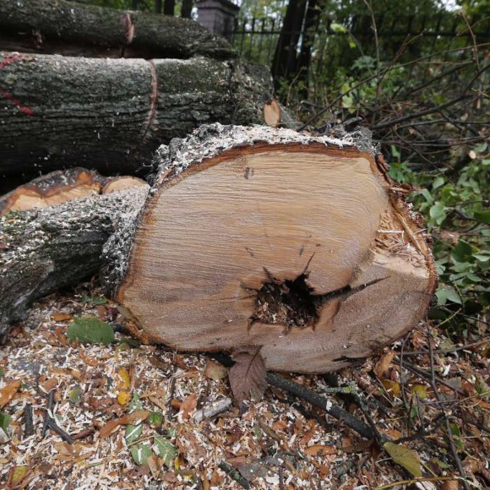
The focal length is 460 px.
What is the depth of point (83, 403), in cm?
89.2
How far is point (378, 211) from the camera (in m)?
0.841
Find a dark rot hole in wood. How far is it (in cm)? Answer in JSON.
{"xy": [285, 303], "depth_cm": 96.8}
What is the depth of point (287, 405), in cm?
96.8
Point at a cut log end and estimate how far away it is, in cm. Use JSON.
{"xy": [279, 257], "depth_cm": 83.9}
